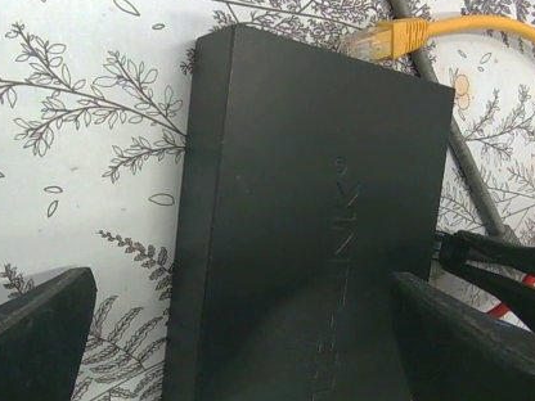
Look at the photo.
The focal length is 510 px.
Input: What's the spacing between the jaw tips and the box seen at (306, 282)?
Options: 2.8 cm | 1.2 cm | 4.3 cm | 1.8 cm
Output: 2.8 cm
